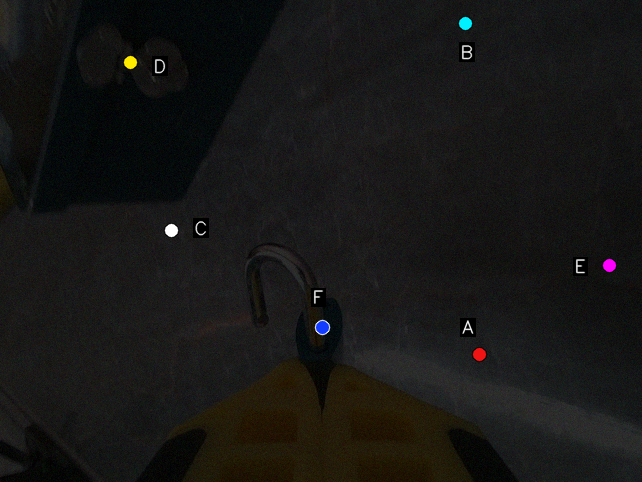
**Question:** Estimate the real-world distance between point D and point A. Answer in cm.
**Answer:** roughly 16cm

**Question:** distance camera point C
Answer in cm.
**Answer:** roughly 23cm

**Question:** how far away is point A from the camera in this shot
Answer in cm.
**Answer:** roughly 13cm

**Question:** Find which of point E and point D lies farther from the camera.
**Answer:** point D

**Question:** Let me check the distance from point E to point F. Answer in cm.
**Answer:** roughly 8cm

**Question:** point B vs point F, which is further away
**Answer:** point B

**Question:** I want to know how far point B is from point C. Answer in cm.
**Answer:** roughly 19cm

